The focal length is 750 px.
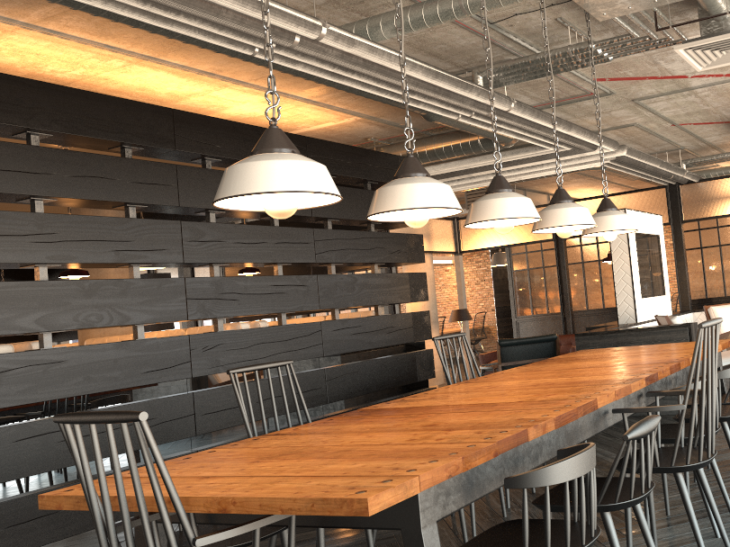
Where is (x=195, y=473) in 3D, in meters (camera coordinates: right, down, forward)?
(-0.45, 0.57, 2.42)

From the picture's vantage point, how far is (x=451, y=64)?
5927 millimetres

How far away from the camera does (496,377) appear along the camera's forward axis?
410 cm

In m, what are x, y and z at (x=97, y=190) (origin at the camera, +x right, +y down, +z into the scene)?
(-1.55, -0.51, 5.27)

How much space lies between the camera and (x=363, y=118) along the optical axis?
24.7 feet

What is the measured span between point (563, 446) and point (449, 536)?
165 cm

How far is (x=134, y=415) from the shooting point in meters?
1.92

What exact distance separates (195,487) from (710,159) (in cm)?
902

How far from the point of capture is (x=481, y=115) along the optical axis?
20.1 ft

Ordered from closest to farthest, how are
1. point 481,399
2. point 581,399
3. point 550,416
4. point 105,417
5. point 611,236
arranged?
point 105,417 < point 550,416 < point 581,399 < point 481,399 < point 611,236

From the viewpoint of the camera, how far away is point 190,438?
5626 millimetres

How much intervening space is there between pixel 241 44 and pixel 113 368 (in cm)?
213

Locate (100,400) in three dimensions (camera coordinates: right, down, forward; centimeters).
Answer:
(-150, 76, 520)

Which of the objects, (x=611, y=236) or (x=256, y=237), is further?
(x=256, y=237)

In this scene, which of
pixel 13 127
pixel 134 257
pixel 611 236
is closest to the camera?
pixel 611 236

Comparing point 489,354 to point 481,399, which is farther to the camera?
point 489,354

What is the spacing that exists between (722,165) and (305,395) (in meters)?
8.22

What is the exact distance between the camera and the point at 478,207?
3.36m

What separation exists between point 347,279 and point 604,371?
11.4 feet

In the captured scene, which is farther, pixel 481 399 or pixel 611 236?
pixel 611 236

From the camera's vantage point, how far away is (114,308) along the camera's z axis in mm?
5266

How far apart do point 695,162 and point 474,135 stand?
3903mm

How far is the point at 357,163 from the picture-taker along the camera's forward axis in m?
7.11
